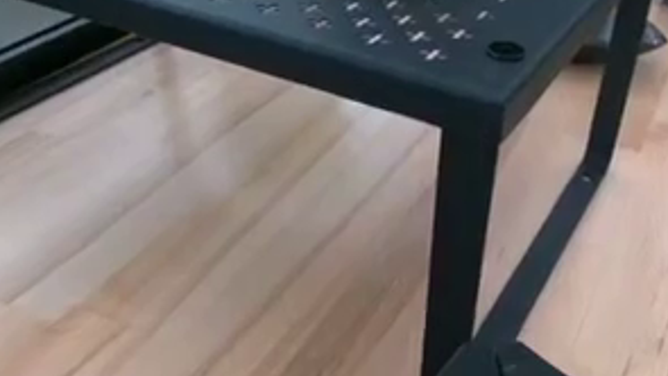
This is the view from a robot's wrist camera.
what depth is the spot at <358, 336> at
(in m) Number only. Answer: 0.293
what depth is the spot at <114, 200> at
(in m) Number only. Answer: 0.374
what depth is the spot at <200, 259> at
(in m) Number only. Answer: 0.335
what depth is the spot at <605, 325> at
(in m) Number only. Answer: 0.294
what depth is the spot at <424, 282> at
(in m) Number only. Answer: 0.320
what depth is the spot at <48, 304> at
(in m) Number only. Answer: 0.313
